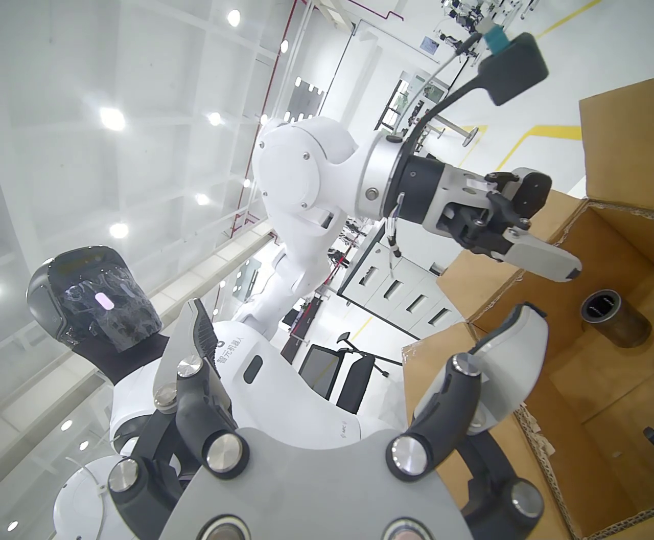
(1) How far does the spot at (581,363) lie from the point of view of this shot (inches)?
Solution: 13.8 in, roughly.
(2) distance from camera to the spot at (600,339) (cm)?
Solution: Its depth is about 34.5 cm.
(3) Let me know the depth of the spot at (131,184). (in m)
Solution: It's roughly 3.488 m from the lens.
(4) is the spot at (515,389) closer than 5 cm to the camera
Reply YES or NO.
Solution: NO
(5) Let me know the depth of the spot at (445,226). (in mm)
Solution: Its depth is about 224 mm.
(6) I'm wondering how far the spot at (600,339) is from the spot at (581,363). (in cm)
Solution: Straight line: 4.5 cm.
